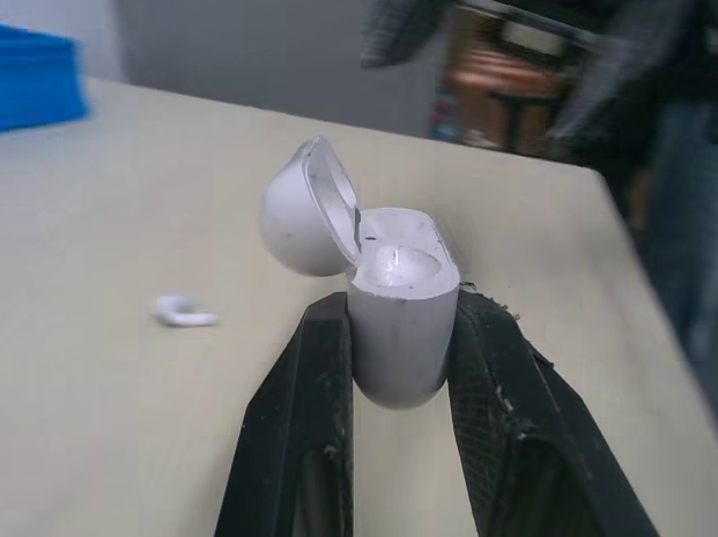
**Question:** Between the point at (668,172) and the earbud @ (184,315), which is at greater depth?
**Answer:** The point at (668,172)

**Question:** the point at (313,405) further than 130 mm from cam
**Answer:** No

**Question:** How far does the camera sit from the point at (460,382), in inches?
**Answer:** ~3.0 in

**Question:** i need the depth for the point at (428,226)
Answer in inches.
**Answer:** ~3.8 in

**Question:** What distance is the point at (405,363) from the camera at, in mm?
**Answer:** ~78 mm

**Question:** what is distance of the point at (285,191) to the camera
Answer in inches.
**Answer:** ~3.0 in

